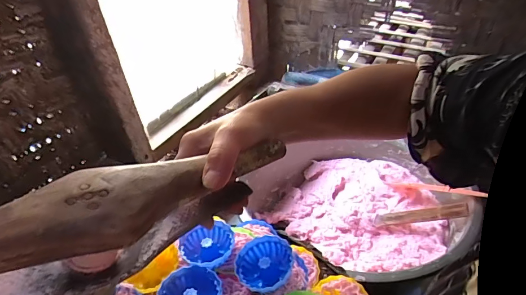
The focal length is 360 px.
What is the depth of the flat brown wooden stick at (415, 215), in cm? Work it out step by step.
Endpoints: (373, 221), (468, 208)
Physical size ≈ 16.3 cm
Size in the image = √((468 − 373)² + (221 − 208)²) = 96 px
Depth = focal length × physical size / size in the image = 360 × 16.3 / 96 = 61.1 cm
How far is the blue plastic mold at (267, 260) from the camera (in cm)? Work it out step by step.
Endpoints: (235, 263), (293, 263)
Physical size ≈ 6.2 cm
Size in the image = 293 − 235 = 58 px
Depth = focal length × physical size / size in the image = 360 × 6.2 / 58 = 38.5 cm
